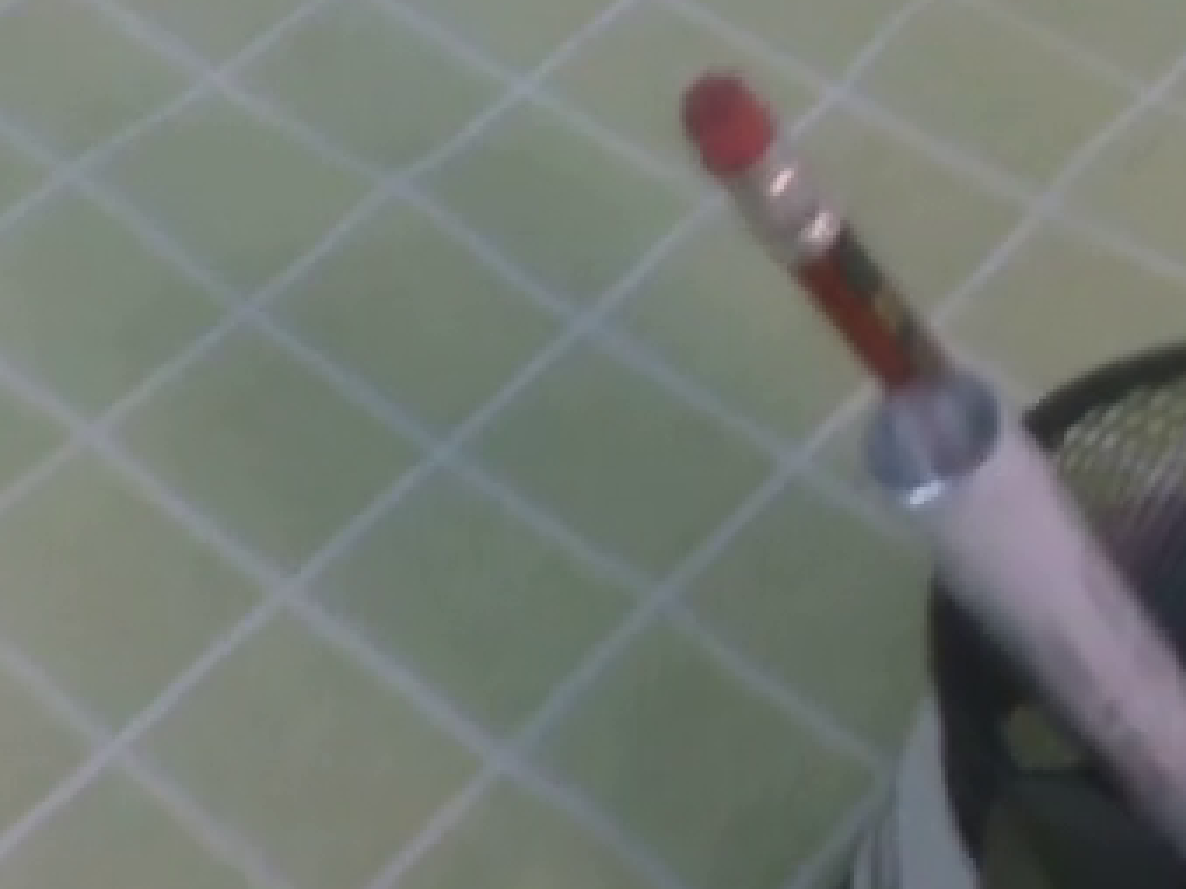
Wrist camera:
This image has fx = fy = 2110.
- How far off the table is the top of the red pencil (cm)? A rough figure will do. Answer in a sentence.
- Measured up from the table, the highest point of the red pencil is at 16 centimeters.
